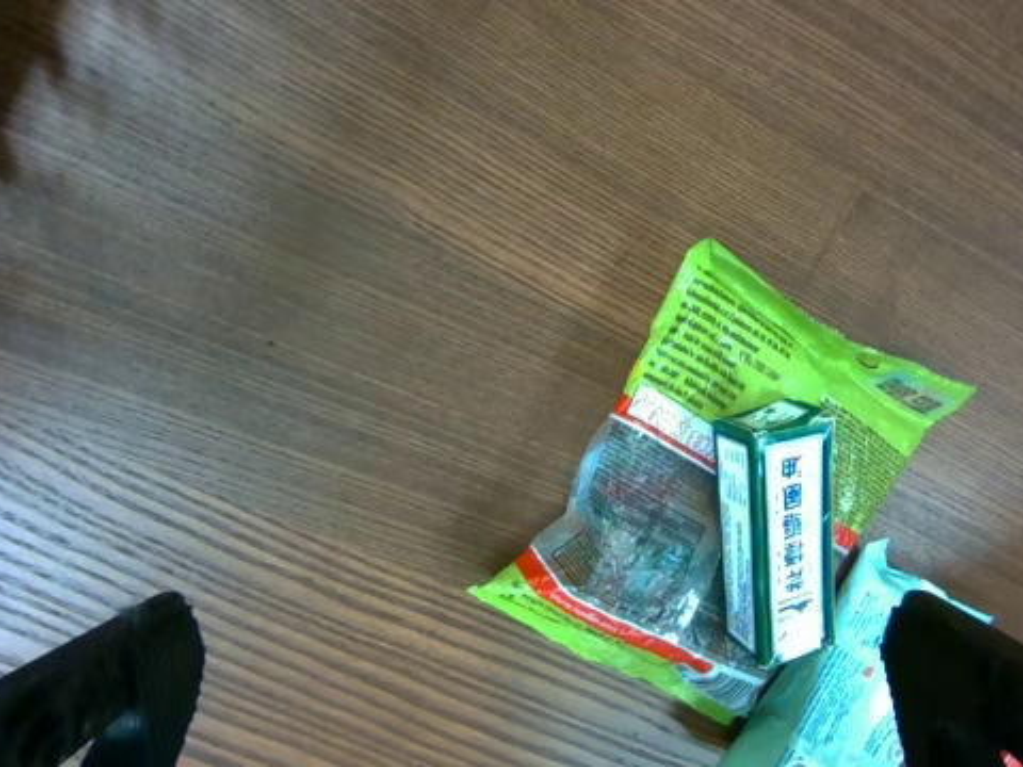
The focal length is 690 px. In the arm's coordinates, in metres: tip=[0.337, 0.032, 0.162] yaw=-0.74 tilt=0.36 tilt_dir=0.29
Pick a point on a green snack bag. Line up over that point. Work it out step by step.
Green snack bag: at (614, 584)
Spot straight below the gripper: (457, 407)
Error right in the image ≈ 0.054 m
Error up in the image ≈ -0.062 m
Image right, in the arm's axes = (cos(yaw), sin(yaw)) = (cos(-0.74), sin(-0.74)) = (0.738, -0.674)
Image up, in the arm's axes = (-sin(yaw), cos(yaw)) = (0.674, 0.738)
Move = error right * image right + error up * image up = 0.054 * (0.738, -0.674) + (-0.062) * (0.674, 0.738) = (-0.002, -0.082) m
New position = tip + move = (0.337, 0.032) + (-0.002, -0.082) = (0.335, -0.050) m
Distance to move = sqrt((-0.002)^2 + (-0.082)^2) = 0.082 m
Lined up before the move (within 0.02 m)? 0.082 >= 0.02, so no
